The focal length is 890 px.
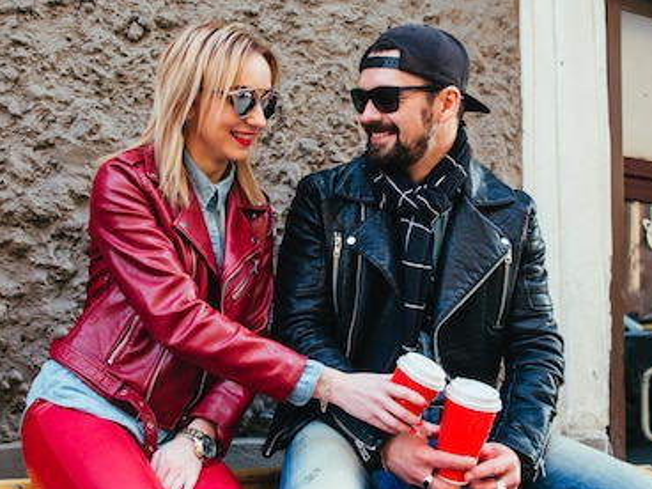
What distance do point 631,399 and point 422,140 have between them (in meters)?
2.43

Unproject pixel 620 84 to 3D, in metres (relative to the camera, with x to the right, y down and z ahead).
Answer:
(1.30, -0.71, 3.84)

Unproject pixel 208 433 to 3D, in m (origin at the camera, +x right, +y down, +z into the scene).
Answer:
(-0.29, 0.47, 2.23)

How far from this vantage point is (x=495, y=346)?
2.54m

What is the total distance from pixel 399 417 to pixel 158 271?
66 cm

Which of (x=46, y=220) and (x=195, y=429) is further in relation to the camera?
(x=46, y=220)

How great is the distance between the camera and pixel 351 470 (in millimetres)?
2174

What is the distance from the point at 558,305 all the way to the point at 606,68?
1.07 metres

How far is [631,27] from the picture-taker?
4.06 metres

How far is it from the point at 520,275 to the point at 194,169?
0.98 m

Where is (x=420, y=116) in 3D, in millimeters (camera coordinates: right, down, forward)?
(274, -371, 2540)

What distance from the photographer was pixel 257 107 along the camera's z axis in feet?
7.79

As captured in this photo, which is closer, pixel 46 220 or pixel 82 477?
pixel 82 477

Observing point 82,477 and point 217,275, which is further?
point 217,275

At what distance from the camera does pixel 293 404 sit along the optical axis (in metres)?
2.24

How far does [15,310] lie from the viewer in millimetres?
2657

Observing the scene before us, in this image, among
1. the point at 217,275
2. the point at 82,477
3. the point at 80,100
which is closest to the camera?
the point at 82,477

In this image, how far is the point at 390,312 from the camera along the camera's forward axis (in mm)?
2467

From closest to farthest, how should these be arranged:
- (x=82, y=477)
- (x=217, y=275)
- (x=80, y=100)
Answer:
(x=82, y=477) → (x=217, y=275) → (x=80, y=100)

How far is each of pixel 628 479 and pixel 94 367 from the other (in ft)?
4.51

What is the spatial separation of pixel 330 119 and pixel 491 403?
154 centimetres

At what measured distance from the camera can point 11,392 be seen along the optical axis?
264 cm

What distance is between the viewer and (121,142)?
2.83 meters
